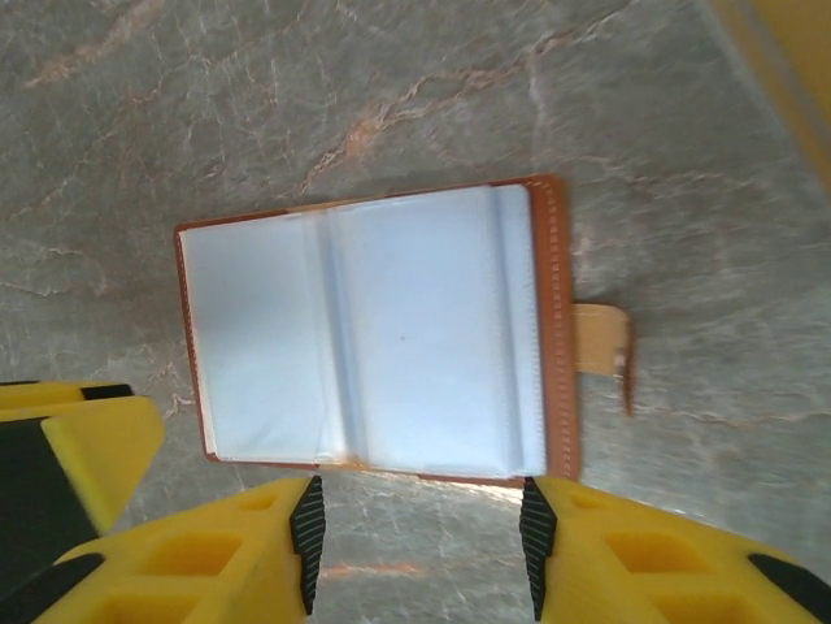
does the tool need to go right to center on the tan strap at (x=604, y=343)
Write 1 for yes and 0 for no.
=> 1
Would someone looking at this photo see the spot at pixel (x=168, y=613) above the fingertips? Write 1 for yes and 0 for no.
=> 0.
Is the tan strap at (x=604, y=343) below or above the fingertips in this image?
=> Above.
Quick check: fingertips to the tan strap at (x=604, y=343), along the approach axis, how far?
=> 3 inches.
